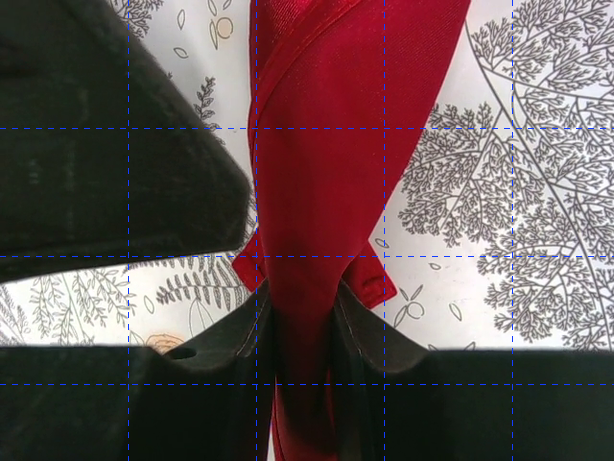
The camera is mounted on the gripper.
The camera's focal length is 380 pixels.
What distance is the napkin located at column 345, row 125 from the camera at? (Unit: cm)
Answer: approximately 10.1 cm
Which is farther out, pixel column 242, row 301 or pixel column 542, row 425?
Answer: pixel column 242, row 301
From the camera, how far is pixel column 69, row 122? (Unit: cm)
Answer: approximately 4.4 cm
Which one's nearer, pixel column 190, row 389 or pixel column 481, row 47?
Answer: pixel column 190, row 389
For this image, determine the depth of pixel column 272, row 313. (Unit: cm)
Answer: approximately 11.2 cm
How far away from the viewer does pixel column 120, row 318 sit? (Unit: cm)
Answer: approximately 19.2 cm
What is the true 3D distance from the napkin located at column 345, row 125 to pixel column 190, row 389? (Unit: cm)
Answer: approximately 7.7 cm
